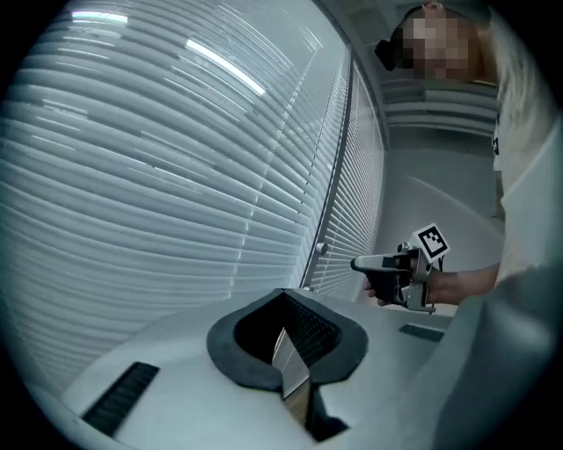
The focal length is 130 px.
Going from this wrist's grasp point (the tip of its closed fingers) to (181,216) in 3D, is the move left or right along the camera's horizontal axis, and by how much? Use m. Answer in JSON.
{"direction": "left", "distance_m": 0.132}

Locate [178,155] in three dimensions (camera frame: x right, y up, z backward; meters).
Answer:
(-0.124, 0.083, -0.122)

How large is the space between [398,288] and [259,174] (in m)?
0.329

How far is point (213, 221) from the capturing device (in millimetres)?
167

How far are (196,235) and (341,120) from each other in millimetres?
499

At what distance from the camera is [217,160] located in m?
0.156

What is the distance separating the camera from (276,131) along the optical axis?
21.0 centimetres

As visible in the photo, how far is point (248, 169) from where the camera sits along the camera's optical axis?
0.189 m

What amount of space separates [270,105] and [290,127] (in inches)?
2.29

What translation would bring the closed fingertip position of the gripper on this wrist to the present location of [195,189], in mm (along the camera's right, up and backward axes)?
(-117, 98, -35)

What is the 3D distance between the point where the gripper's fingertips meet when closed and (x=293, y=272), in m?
0.212

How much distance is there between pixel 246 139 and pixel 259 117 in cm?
5.1

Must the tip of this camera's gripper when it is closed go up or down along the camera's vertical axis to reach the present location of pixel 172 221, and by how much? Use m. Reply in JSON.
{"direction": "up", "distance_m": 0.058}

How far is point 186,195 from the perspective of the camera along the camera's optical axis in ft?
0.457

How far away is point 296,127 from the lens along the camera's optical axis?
0.781 ft

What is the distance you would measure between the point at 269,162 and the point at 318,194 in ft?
0.523

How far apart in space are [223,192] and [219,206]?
0.069 feet

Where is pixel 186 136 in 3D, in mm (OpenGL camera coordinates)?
(-117, 109, -123)

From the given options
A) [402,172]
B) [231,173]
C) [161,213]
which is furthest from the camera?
[402,172]

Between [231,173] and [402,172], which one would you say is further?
[402,172]

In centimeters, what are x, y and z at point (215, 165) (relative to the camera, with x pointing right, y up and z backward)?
(-9.0, 7.9, -15.6)

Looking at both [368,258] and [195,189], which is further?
[368,258]

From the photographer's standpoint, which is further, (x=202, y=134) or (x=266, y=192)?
(x=266, y=192)

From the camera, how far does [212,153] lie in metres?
0.150

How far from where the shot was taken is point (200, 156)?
5.53 inches

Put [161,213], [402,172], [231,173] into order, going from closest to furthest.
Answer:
1. [161,213]
2. [231,173]
3. [402,172]

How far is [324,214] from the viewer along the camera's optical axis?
319 mm
